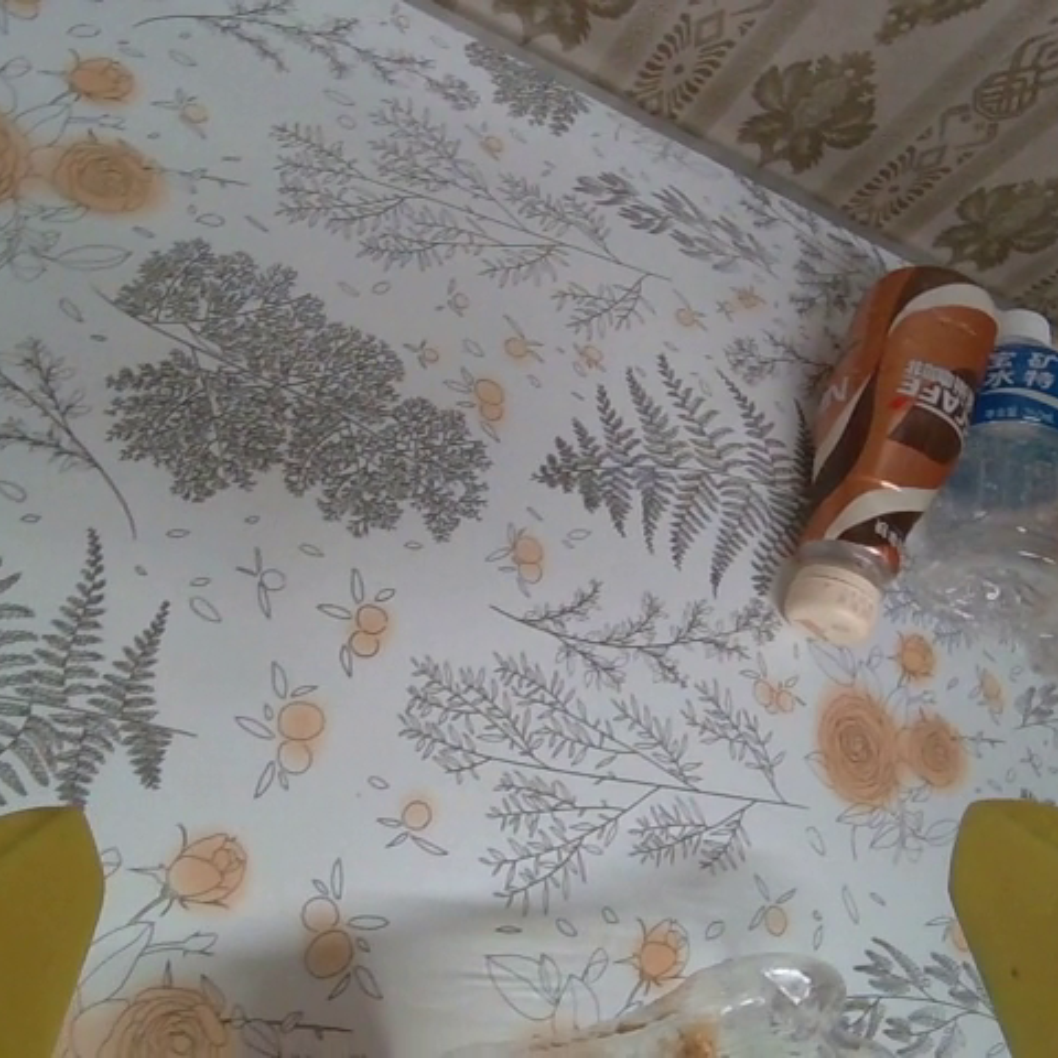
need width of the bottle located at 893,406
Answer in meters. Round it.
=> 0.05 m
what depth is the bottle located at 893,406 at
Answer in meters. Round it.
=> 0.33 m
